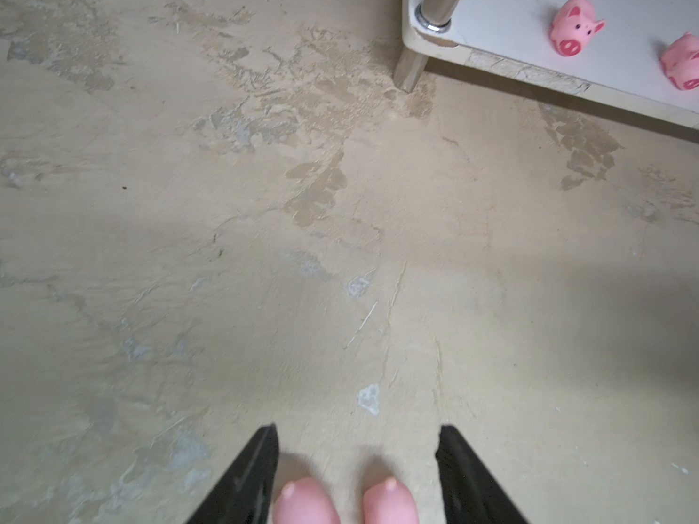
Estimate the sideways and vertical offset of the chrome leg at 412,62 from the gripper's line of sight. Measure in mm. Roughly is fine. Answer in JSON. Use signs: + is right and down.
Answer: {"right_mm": 52, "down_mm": -88}
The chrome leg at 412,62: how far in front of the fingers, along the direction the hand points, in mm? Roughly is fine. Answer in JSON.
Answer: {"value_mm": 253}
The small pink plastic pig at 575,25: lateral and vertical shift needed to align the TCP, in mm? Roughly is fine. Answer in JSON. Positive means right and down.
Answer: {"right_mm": 184, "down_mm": -114}
